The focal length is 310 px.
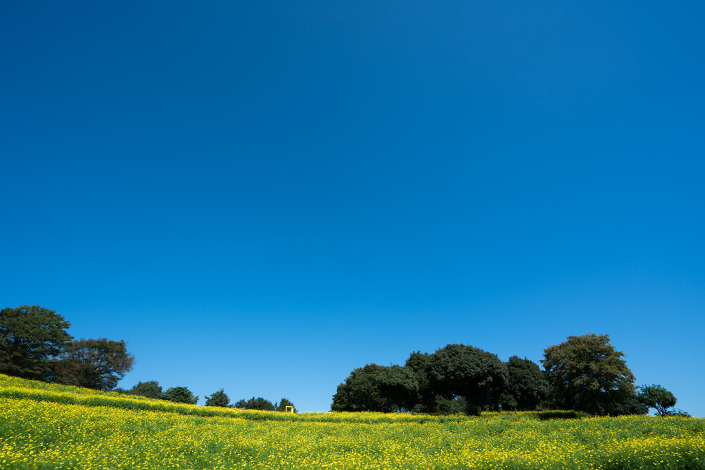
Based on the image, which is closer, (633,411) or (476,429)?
(476,429)

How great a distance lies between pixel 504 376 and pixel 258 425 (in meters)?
35.7

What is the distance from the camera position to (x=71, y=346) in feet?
198

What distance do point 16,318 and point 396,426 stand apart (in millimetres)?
51669

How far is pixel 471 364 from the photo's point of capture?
4538 centimetres

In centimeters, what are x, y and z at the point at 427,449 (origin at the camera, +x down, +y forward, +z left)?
(1269, 1864, -447)

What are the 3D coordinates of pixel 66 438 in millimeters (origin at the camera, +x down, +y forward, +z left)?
(10141, 15656, 14235)

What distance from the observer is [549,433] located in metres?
22.8

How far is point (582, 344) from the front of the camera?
40156mm

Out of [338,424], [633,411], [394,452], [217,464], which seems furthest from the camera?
[633,411]

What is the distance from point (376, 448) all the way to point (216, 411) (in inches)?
937

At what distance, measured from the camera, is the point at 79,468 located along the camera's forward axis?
1201 cm

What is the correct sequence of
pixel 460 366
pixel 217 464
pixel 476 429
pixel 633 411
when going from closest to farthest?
pixel 217 464
pixel 476 429
pixel 460 366
pixel 633 411

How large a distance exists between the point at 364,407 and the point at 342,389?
21.1 ft

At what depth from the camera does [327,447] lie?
18.8 meters

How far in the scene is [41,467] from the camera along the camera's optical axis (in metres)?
11.4

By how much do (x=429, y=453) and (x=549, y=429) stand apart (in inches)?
546

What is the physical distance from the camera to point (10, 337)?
1650 inches

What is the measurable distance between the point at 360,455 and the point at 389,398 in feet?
134

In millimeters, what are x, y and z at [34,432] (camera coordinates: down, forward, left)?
(9749, 15523, 15710)

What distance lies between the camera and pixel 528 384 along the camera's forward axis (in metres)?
62.6

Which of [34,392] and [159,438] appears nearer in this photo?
[159,438]

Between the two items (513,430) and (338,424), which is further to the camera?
(338,424)
